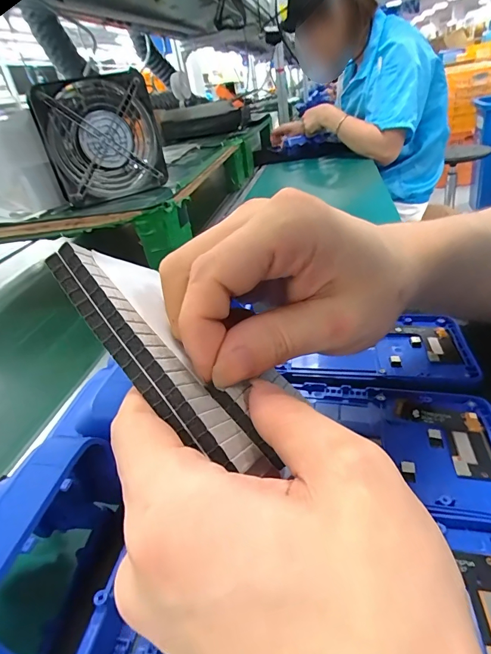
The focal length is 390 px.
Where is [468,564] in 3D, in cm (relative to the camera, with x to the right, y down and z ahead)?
(9.0, 9.6, 15.6)

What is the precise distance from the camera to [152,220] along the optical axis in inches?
19.03

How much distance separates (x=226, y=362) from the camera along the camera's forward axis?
5.61 inches

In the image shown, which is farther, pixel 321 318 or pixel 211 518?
pixel 321 318

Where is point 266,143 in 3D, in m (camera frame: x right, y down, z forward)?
(0.074, -0.640, 1.353)

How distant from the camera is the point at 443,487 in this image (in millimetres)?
185

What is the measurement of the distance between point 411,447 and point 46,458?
180 mm

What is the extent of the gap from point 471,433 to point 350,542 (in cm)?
15.8

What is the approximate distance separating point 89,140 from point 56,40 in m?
0.74

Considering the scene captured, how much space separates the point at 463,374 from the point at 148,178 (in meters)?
0.50

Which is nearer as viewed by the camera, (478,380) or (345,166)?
(478,380)

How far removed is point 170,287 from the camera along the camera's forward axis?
15.3cm

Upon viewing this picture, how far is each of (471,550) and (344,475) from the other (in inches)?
4.16

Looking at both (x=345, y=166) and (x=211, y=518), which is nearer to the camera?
(x=211, y=518)

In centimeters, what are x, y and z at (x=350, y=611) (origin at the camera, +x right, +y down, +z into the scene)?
(2.2, 6.0, 8.2)

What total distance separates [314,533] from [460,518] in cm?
12.0

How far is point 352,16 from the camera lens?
3.509ft

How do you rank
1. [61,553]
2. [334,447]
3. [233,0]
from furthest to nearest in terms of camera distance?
1. [233,0]
2. [61,553]
3. [334,447]

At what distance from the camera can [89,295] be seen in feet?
0.48

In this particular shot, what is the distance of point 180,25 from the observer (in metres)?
1.48

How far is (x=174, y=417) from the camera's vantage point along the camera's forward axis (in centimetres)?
13.2

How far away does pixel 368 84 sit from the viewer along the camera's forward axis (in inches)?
40.85

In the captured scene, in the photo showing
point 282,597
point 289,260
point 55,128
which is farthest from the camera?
point 55,128
